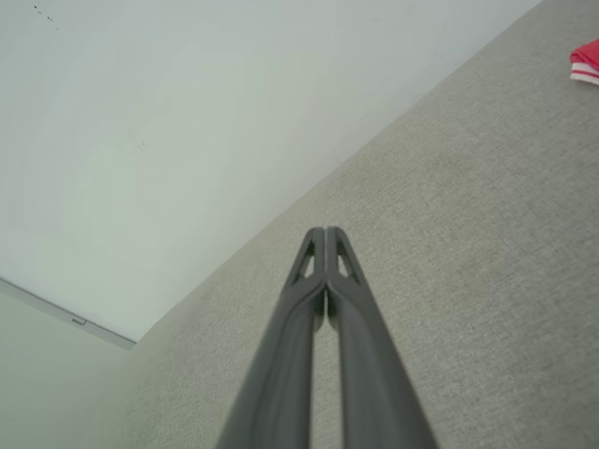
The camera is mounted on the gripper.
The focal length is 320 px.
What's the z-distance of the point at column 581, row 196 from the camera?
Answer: 16.8 cm.
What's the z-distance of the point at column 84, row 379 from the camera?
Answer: 99.1 cm.
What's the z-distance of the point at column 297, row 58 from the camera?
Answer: 56.5 cm.
